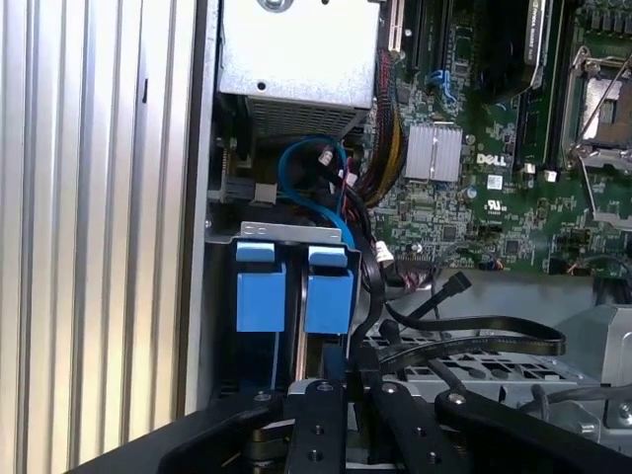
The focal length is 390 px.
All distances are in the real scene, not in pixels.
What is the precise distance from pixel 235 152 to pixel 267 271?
0.06 metres

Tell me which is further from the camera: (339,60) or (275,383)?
(275,383)

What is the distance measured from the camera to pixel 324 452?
8.1 cm

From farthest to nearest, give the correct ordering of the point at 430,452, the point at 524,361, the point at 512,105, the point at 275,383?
the point at 512,105, the point at 524,361, the point at 275,383, the point at 430,452

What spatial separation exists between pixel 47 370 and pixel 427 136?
13.83 inches

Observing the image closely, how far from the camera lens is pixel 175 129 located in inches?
12.13

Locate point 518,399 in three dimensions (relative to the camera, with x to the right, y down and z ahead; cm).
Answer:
(13.2, 10.3, 25.3)

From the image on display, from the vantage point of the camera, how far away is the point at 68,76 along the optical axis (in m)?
0.29

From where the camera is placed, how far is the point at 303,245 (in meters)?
0.17

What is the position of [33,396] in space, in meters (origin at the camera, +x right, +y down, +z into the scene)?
(-0.225, 0.123, 0.307)

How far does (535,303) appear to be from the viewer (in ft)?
1.16

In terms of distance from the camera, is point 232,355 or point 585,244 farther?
point 585,244

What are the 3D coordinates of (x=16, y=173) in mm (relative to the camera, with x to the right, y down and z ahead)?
(-227, -51, 292)

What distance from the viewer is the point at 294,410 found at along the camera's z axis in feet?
0.36

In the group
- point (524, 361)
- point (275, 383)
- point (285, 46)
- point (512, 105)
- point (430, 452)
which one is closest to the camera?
point (430, 452)

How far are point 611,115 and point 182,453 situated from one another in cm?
40.4

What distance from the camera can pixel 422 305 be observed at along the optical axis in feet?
1.03

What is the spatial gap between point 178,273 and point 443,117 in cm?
24.8

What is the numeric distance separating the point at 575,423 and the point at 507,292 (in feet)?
0.51

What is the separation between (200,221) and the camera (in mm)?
152

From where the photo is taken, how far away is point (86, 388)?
1.025 ft

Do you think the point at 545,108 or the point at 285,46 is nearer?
the point at 285,46
